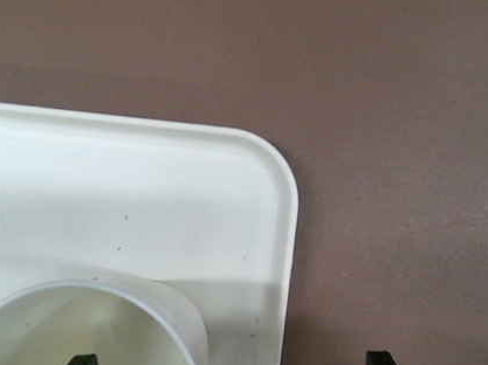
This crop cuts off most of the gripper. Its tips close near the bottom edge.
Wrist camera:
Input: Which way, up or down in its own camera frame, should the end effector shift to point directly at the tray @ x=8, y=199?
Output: Up.
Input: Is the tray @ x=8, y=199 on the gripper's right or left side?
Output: Left.
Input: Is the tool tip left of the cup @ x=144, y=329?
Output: No.
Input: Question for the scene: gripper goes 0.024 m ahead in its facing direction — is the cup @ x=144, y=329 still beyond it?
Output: Yes.
